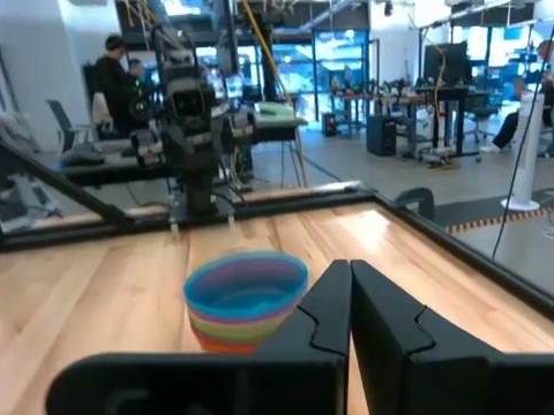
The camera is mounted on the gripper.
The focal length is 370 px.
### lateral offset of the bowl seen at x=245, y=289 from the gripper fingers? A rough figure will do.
4 inches to the left or so.

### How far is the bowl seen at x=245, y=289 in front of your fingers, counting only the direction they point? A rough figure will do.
10 inches in the pointing direction.

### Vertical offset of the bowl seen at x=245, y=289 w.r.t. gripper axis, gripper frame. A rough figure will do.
7 inches down relative to the gripper axis.

